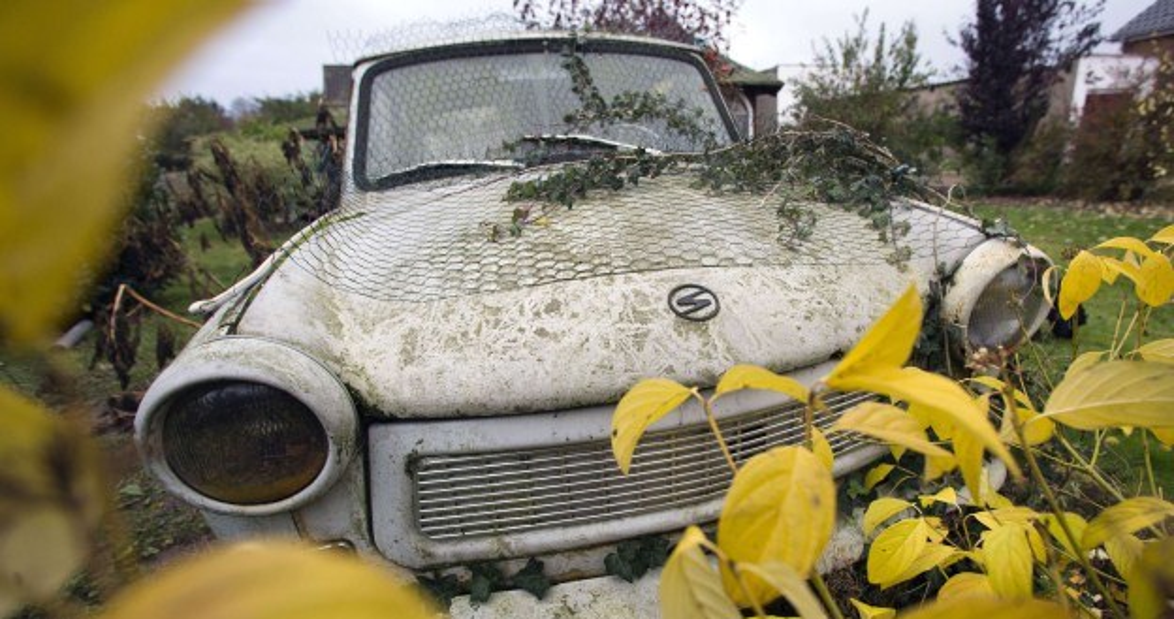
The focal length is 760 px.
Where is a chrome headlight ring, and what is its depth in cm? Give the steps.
Location: (998, 296)
Opposite edges: (966, 352), (1026, 247)
Apparent size = √((1026 − 966)² + (352 − 247)²) = 121 px
True size ≈ 20.2 cm
Distance from the camera = focal length × true size / apparent size = 760 × 20.2 / 121 = 126.9 cm
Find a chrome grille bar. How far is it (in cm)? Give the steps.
Location: (597, 476)
Opposite edges: (416, 510), (872, 397)
Apparent size = √((872 − 416)² + (510 − 397)²) = 470 px
True size ≈ 64.4 cm
Distance from the camera = focal length × true size / apparent size = 760 × 64.4 / 470 = 104.1 cm
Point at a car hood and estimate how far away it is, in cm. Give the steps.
Location: (571, 294)
Opposite edges: (237, 322), (977, 238)
Apparent size = √((977 − 237)² + (322 − 238)²) = 745 px
True size ≈ 109.5 cm
Distance from the camera = focal length × true size / apparent size = 760 × 109.5 / 745 = 111.7 cm
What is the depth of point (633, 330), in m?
1.044
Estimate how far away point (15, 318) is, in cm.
30.9
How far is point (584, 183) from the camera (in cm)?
147.6
